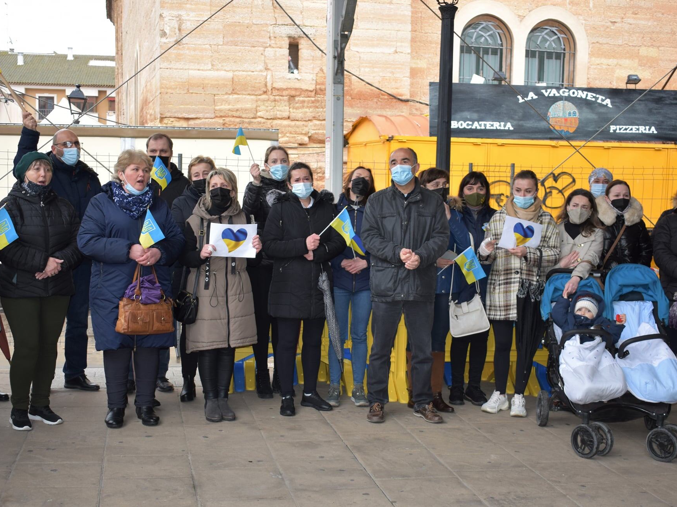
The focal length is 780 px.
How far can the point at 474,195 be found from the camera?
6352 mm

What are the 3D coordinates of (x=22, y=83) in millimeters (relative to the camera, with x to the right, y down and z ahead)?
(-28605, -15353, 69738)

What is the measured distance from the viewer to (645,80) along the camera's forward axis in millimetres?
20356

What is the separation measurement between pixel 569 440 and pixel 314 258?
2.27m

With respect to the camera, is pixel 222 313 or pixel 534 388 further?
pixel 534 388

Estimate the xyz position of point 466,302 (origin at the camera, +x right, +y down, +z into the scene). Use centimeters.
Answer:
(101, 39, 618)

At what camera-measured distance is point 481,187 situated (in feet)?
20.9

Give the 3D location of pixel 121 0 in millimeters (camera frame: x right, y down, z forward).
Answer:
(-8259, -9657, 29492)

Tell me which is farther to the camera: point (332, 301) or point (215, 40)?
point (215, 40)

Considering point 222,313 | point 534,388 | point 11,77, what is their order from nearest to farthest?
1. point 222,313
2. point 534,388
3. point 11,77

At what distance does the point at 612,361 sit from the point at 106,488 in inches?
133

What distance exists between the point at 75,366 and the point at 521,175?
409cm

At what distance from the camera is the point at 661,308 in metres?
5.90

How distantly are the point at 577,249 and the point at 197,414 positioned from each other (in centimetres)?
324

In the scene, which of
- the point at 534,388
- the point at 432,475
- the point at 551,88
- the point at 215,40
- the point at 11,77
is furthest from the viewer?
the point at 11,77

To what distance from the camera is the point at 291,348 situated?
20.1 feet

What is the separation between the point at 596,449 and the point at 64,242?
12.8 ft

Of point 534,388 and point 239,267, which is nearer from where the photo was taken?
point 239,267

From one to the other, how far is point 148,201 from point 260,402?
1981 millimetres

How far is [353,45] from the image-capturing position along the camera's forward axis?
17.1 meters

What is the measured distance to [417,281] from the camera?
5.80 m

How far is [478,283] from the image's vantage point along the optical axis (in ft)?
20.7

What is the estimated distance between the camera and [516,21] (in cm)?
1967
